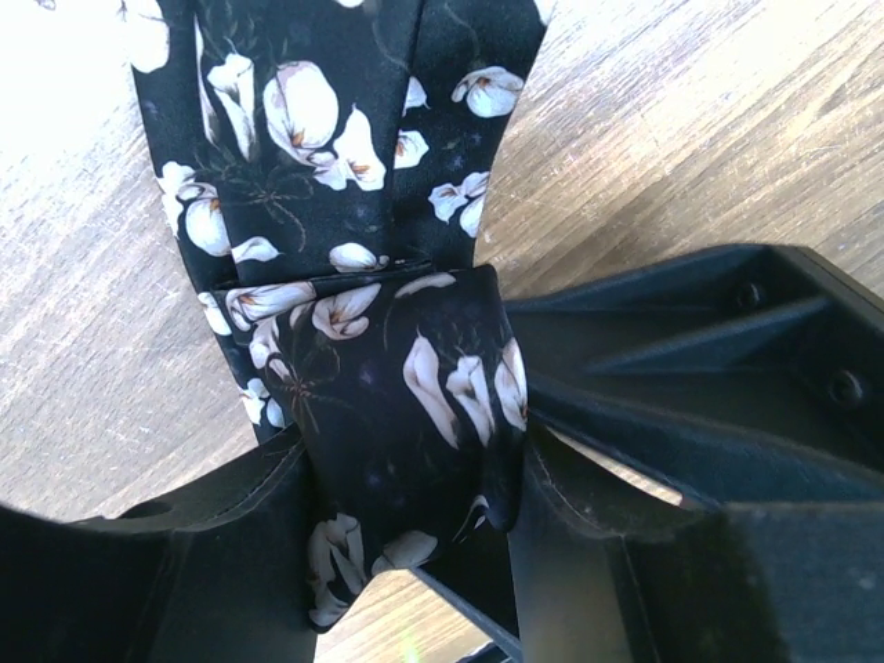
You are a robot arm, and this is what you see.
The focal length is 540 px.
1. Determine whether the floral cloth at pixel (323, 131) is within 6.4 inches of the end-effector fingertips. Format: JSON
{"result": true}
